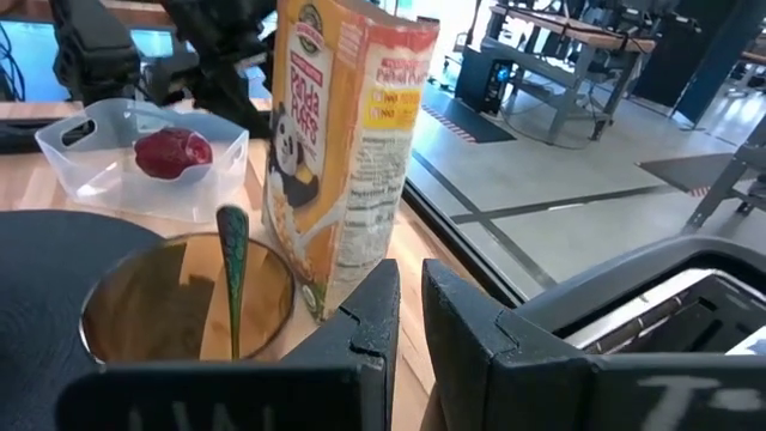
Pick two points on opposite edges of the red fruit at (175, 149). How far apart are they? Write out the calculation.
True size ≈ 8.4 cm
Opposite edges: (138, 166), (203, 138)
Apparent size = sqrt((203 - 138)^2 + (166 - 138)^2) = 71 px
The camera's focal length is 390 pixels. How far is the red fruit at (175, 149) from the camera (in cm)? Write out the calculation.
Depth = focal length * true size / apparent size = 390 * 8.4 / 71 = 46.1 cm
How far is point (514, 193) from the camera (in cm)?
241.8
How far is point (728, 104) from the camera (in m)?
4.11
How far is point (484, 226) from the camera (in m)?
2.08
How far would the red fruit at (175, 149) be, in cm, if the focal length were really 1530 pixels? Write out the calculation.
Depth = focal length * true size / apparent size = 1530 * 8.4 / 71 = 181.0 cm
